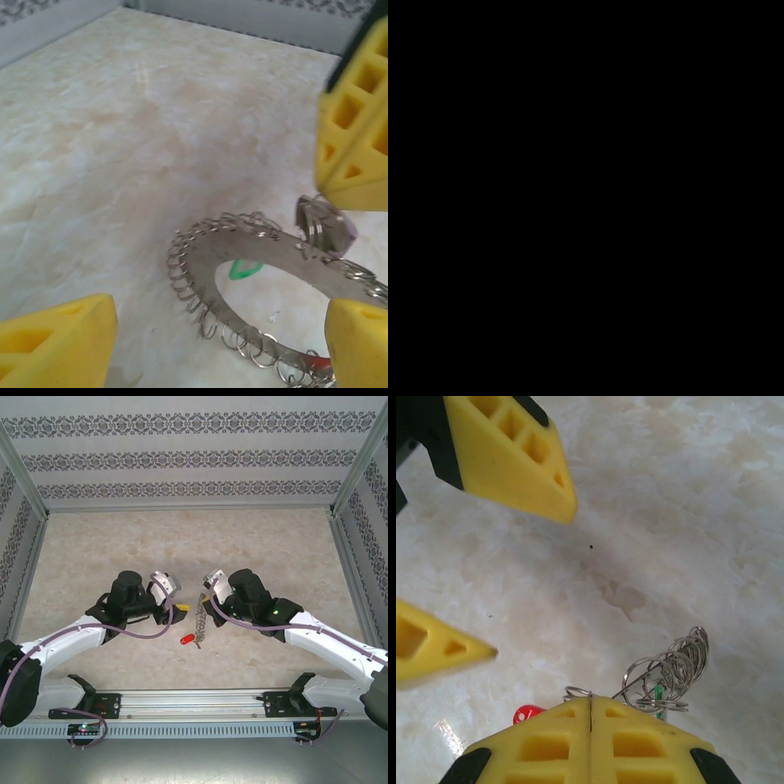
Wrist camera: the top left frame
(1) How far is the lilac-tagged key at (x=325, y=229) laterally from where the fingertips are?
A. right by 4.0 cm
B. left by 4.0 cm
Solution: A.
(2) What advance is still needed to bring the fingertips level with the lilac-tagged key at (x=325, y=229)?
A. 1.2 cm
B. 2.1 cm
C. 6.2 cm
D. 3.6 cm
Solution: D.
